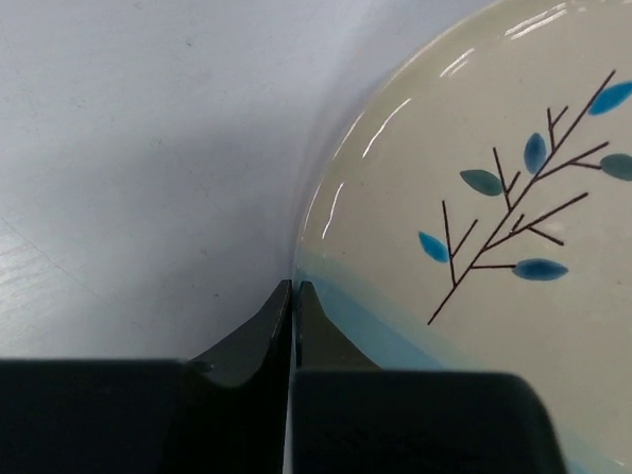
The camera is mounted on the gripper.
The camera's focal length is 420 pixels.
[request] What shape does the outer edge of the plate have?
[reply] The plate's visible edge is a smooth curve, as on a round plate.
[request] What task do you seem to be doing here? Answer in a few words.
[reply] Gripping a plate by its rim
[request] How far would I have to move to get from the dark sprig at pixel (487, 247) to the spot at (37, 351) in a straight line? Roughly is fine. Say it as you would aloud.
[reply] fourteen centimetres
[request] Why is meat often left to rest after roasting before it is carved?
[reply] Resting helps the meat hold on to its juices, so less runs out when it is cut.
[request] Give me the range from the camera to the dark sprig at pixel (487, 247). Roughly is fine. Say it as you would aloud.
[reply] fifteen centimetres
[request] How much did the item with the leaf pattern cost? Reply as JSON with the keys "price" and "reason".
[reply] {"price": null, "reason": "The photo doesn't show what it cost, so I can't tell."}
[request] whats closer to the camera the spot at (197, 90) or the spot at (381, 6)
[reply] the spot at (197, 90)
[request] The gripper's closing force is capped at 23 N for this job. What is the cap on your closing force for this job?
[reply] My closing force is capped at 23 N.
